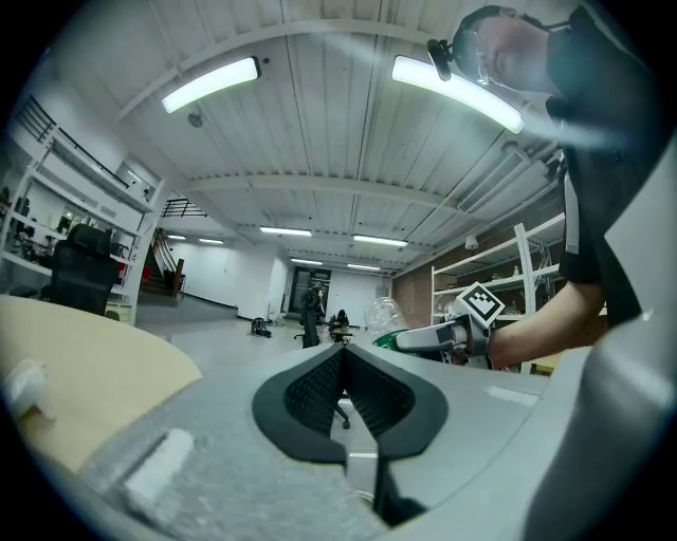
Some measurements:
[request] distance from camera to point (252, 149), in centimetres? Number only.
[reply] 179
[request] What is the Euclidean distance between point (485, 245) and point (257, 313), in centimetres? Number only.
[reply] 616
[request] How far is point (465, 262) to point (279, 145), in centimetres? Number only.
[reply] 322
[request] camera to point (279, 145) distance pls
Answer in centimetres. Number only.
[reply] 175
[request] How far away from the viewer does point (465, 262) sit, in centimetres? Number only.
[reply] 214
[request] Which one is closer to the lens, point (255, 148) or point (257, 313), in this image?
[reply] point (255, 148)
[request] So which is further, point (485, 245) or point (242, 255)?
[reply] point (242, 255)
